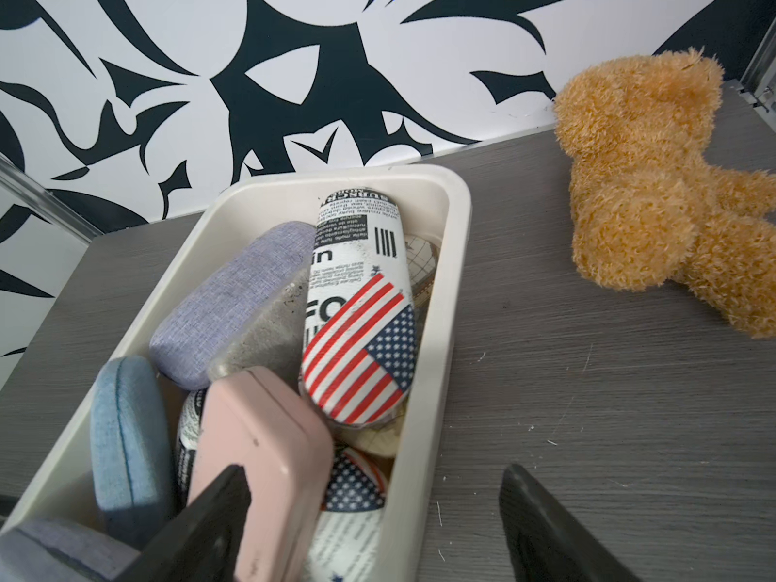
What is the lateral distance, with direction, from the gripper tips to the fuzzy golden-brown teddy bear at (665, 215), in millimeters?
right by 163
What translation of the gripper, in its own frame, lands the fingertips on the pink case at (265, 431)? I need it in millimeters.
left by 52 / down by 30 / forward by 43
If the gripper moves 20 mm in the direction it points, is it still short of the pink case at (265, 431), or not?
Yes.
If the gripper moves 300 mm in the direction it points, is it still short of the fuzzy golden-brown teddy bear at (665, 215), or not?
No.
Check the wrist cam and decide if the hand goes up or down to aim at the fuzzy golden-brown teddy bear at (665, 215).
up
